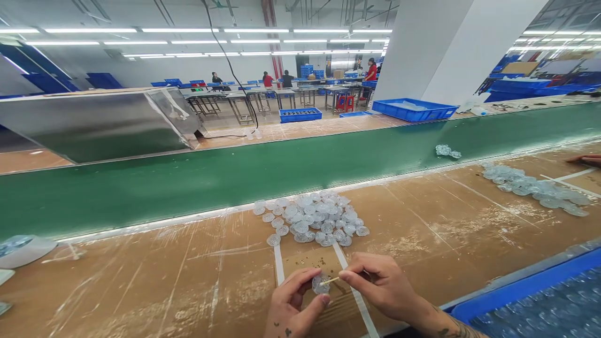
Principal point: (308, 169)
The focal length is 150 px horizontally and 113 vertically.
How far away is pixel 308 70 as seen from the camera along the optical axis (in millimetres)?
6087

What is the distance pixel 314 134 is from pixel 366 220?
33.00 inches

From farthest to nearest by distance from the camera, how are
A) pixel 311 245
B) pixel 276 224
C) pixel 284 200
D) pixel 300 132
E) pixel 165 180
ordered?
pixel 300 132, pixel 165 180, pixel 284 200, pixel 276 224, pixel 311 245

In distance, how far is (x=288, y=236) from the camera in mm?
417

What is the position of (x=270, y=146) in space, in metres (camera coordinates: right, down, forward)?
(-0.257, -0.205, 0.987)

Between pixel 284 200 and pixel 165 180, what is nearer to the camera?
pixel 284 200

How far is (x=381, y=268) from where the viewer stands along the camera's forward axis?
0.209m

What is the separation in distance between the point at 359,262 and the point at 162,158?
111.8 cm

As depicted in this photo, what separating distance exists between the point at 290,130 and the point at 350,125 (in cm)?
47.8

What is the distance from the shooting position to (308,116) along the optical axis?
207.1 cm

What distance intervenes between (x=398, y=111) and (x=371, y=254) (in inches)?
61.29

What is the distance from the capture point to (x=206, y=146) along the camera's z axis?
1009 millimetres

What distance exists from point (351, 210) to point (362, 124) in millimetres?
1033

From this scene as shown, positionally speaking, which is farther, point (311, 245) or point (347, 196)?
point (347, 196)

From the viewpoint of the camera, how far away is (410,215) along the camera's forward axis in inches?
18.36

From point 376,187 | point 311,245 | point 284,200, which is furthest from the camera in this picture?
point 376,187

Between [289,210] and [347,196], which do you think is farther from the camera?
[347,196]

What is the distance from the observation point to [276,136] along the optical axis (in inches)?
41.18

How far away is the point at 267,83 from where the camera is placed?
562.9 cm

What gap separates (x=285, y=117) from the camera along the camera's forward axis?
204.9 centimetres

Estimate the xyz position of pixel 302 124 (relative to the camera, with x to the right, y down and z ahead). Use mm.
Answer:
(-51, -515, 1248)

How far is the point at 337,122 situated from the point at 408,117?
0.605 m

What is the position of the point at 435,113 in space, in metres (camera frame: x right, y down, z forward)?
(1.047, -0.616, 1.215)
